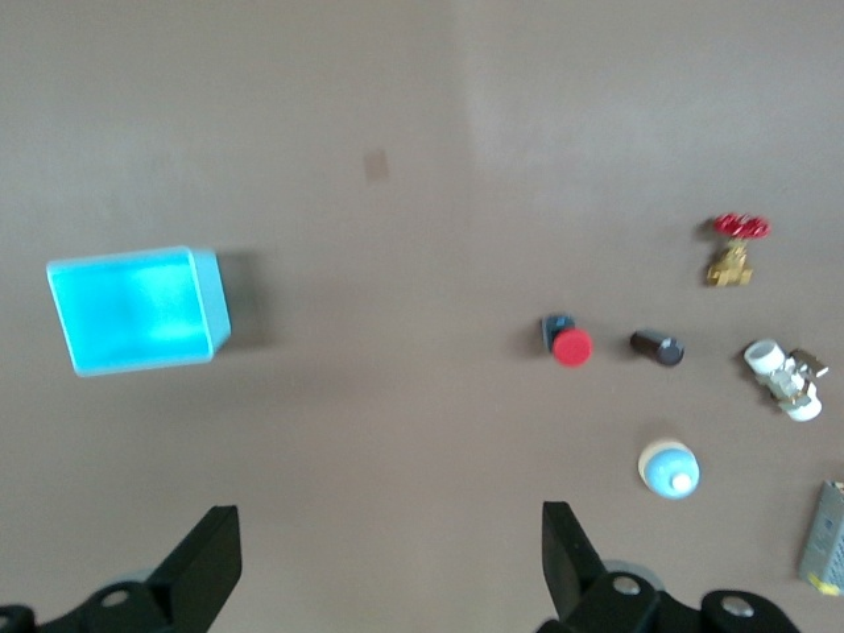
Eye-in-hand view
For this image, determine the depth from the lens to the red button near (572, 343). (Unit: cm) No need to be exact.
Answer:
50 centimetres
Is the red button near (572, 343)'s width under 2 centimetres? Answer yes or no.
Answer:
no
